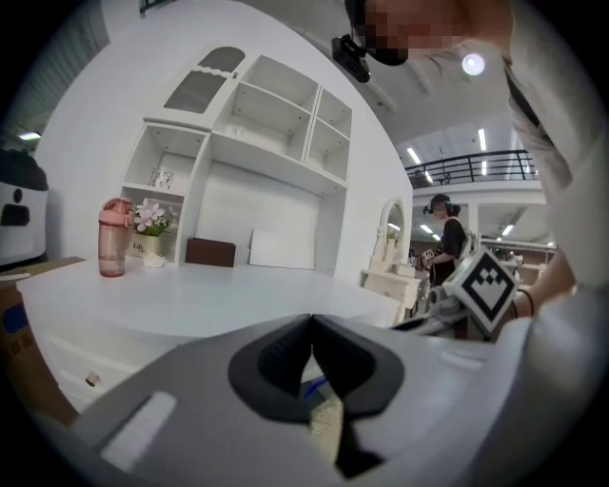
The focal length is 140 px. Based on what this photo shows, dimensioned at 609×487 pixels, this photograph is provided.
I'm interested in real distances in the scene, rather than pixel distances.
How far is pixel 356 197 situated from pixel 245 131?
951 millimetres

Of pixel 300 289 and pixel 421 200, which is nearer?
pixel 300 289

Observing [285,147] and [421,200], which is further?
[421,200]

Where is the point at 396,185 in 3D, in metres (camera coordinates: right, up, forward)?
(1.136, 0.722, 1.583)

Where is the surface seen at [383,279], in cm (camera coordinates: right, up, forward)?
(62.8, -30.8, 108.7)

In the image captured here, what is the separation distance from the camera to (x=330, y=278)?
737mm

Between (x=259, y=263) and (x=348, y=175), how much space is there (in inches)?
28.08

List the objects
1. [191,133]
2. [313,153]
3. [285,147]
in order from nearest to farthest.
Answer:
[191,133]
[285,147]
[313,153]

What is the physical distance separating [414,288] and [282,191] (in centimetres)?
123.7

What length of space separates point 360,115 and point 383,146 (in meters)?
0.462

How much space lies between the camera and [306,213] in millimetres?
917

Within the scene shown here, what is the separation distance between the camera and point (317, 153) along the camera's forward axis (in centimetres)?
92.1

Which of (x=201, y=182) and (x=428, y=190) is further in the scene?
(x=428, y=190)

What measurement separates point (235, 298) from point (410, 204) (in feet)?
8.123

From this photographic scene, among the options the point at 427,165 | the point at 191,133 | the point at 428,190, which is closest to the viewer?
the point at 191,133

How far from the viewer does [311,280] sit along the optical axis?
642mm

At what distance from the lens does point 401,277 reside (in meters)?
1.016

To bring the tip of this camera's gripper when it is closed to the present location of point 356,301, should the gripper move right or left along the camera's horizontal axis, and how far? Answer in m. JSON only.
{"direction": "right", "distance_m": 0.146}

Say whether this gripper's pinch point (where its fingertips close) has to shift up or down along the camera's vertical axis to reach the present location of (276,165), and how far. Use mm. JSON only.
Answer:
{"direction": "up", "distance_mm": 426}

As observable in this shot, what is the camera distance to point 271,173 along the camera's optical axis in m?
0.726

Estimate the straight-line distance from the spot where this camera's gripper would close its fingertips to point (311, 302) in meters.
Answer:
0.278

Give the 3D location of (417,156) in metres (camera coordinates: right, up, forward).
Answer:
(4.033, 3.162, 3.995)

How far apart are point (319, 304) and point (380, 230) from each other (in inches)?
49.80

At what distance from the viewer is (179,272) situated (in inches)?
13.82

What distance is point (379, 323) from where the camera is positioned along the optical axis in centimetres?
38.3

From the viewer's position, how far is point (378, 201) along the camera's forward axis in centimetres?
134.4

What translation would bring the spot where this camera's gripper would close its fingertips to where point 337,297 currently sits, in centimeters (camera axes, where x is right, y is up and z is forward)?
(9.0, -12.7, 33.5)
